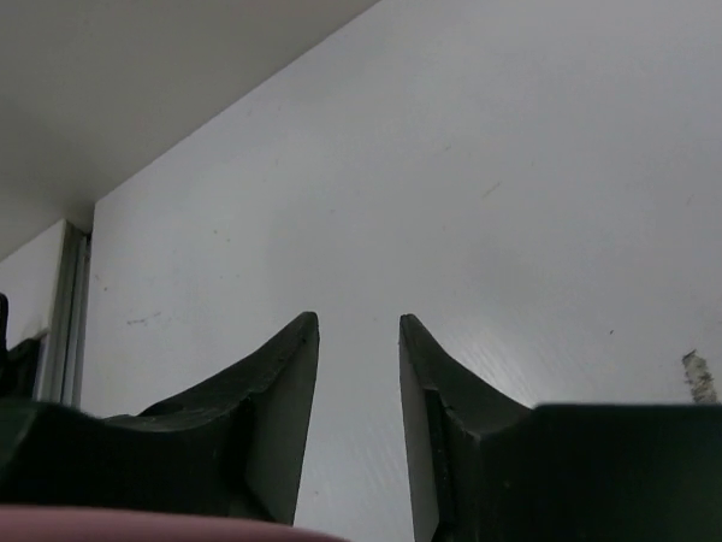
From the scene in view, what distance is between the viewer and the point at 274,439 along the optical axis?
0.092 meters

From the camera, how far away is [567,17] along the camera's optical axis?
40.1 cm

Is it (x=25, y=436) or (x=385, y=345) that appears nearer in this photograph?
(x=25, y=436)

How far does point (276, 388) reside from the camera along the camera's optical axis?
0.304 feet

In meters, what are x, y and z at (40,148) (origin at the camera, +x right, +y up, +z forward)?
(-0.376, 0.143, 0.558)

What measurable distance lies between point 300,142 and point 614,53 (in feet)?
0.944

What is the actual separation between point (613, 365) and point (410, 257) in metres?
0.147

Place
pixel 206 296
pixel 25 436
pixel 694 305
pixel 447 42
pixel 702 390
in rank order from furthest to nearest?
pixel 447 42, pixel 206 296, pixel 694 305, pixel 702 390, pixel 25 436

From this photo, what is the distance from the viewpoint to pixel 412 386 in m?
0.101

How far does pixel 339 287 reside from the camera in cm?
34.7

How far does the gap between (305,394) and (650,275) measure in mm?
213

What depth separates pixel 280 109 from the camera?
534 millimetres

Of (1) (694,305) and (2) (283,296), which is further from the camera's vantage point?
(2) (283,296)

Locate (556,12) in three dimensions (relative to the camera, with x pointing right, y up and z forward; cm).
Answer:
(17.5, 23.1, 41.0)

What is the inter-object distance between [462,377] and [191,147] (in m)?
0.563

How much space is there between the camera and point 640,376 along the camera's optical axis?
0.226m

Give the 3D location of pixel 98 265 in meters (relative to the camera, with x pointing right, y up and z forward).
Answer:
(-0.288, 0.006, 0.523)

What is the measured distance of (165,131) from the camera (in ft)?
1.946

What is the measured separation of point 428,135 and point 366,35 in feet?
0.728

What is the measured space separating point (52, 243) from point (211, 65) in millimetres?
295

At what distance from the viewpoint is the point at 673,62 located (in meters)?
0.321

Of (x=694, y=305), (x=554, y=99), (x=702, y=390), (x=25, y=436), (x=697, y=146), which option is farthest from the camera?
(x=554, y=99)

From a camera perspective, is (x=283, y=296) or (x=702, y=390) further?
(x=283, y=296)
